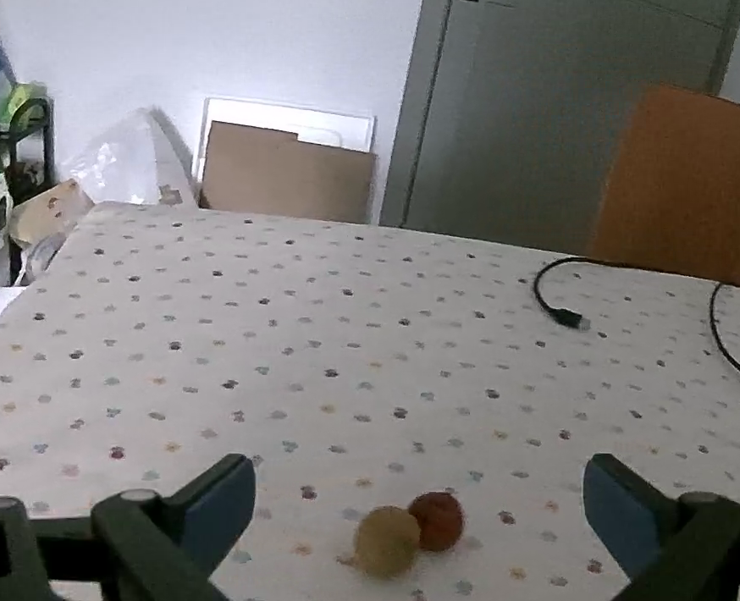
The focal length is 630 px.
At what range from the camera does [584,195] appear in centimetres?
171.5

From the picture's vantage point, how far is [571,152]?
5.429 ft

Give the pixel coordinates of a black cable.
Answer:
[719,339]

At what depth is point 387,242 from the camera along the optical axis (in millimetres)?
488

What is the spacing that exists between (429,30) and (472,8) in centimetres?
12.3

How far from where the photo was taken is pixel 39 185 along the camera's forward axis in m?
1.65

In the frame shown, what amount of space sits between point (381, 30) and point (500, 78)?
335 mm

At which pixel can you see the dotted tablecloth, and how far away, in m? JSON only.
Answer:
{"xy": [345, 343], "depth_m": 0.366}

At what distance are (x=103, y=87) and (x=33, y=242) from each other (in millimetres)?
464

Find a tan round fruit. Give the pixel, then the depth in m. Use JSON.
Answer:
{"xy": [388, 539], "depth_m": 0.225}

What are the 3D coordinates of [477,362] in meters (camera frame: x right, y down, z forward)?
(0.063, 0.037, 0.367)

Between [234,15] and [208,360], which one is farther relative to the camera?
[234,15]

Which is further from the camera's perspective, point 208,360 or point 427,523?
point 208,360

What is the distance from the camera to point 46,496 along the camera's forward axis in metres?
0.23

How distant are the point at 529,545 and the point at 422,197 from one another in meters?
1.53

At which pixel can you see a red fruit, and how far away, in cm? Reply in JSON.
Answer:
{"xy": [436, 521], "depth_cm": 24.0}

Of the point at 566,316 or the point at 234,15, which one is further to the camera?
the point at 234,15

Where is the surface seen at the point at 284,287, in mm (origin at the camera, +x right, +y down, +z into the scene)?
(-56, -9, 410)

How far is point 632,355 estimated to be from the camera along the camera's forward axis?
15.72 inches

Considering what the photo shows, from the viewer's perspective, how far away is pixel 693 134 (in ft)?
2.21

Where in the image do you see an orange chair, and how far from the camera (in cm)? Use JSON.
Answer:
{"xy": [739, 199], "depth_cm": 70.3}

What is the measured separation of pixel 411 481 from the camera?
10.95 inches
